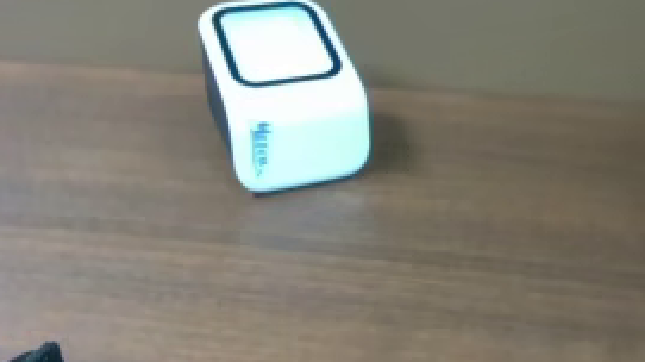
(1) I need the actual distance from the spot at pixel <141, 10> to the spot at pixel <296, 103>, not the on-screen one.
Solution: 9.0 inches
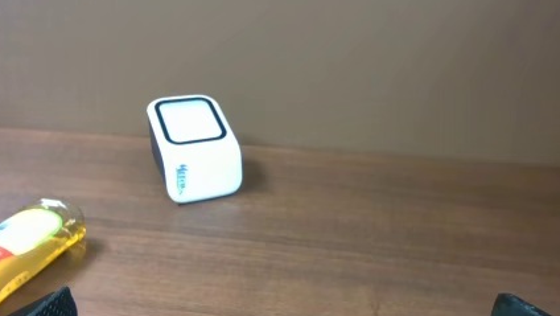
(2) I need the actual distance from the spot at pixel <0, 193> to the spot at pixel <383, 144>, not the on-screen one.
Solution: 19.2 inches
